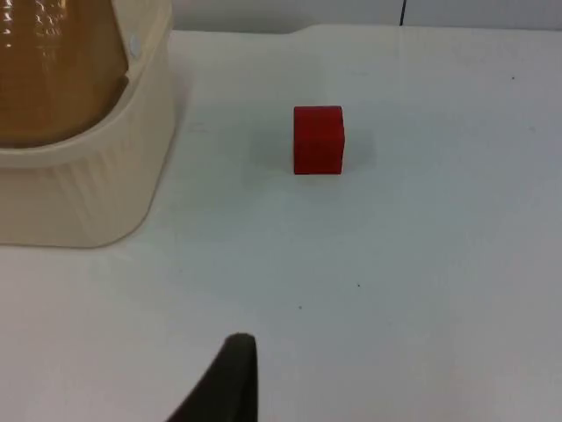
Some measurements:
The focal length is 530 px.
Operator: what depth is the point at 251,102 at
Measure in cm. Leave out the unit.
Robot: 64.2
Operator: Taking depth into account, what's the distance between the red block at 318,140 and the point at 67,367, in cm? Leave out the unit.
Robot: 30.0
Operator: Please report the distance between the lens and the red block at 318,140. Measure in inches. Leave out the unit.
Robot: 20.5
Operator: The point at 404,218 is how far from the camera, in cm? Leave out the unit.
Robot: 52.1
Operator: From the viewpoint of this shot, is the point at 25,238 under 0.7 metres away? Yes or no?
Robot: Yes.
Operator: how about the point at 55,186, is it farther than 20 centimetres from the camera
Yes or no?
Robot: Yes.
